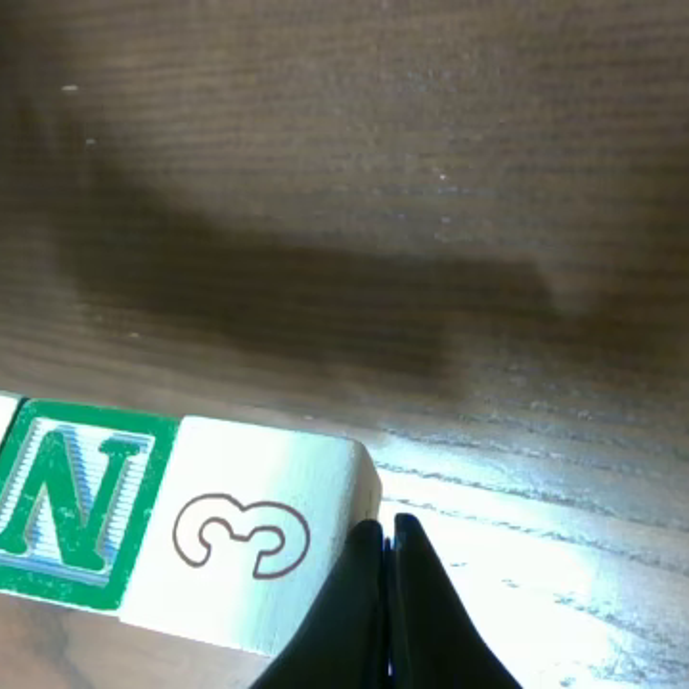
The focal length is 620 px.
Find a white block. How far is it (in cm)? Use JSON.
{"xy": [268, 490], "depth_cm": 8.9}
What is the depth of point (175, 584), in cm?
8.5
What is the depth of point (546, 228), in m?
0.139
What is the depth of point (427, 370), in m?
0.150
